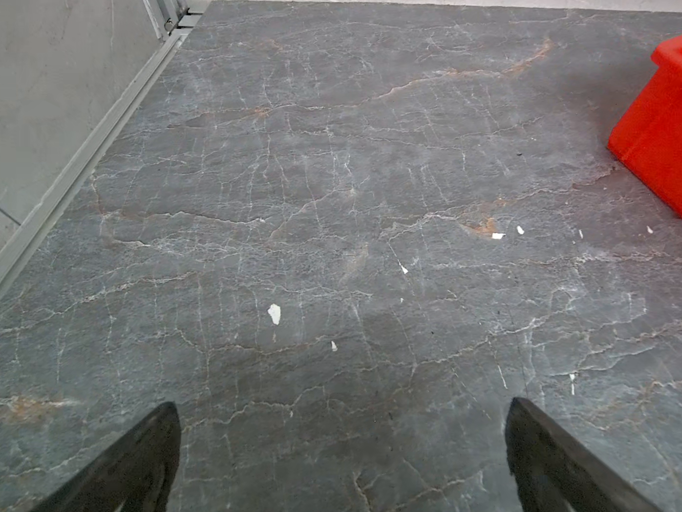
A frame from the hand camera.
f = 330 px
nearer the camera? the spot at pixel (502, 74) or the spot at pixel (431, 281)
Use a full sentence. Answer: For the spot at pixel (502, 74) versus the spot at pixel (431, 281), closer to the camera is the spot at pixel (431, 281).
